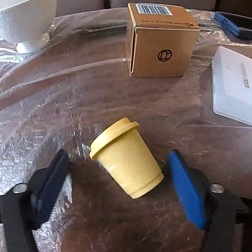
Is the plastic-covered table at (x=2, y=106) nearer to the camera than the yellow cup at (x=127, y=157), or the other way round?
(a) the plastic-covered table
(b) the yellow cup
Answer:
b
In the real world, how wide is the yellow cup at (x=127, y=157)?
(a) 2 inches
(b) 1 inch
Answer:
b
